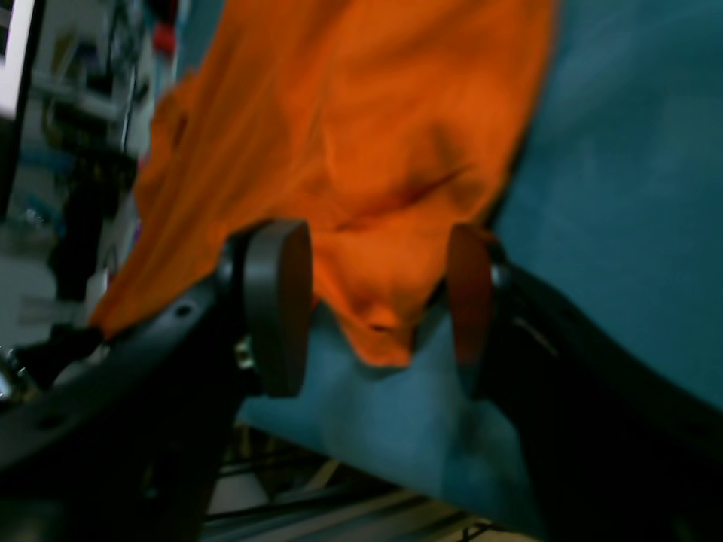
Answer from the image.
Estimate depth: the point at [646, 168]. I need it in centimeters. 11.7 cm, roughly.
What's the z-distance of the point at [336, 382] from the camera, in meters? Depth: 0.211 m.
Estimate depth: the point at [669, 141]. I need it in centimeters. Its depth is about 11.3 cm.
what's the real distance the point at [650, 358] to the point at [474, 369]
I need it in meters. About 0.057 m, straight-line.
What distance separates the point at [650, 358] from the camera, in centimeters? I'd estimate 10.9 cm.
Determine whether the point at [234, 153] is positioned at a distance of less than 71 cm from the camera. Yes.
